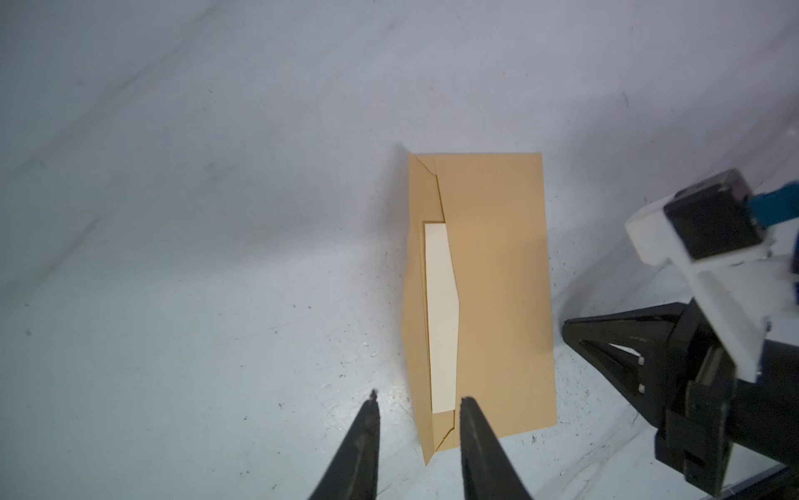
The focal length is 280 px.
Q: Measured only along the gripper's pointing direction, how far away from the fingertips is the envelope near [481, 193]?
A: approx. 14.8 cm
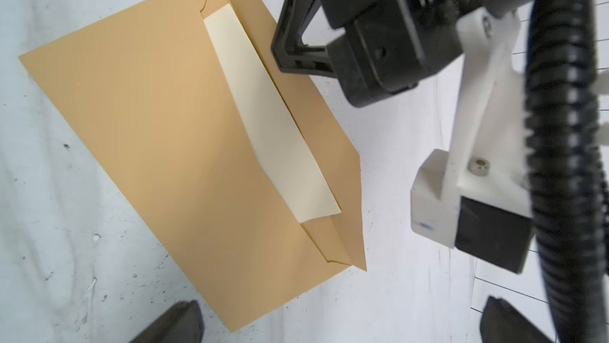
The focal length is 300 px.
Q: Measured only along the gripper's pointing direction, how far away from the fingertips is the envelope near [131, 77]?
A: approx. 11.7 cm
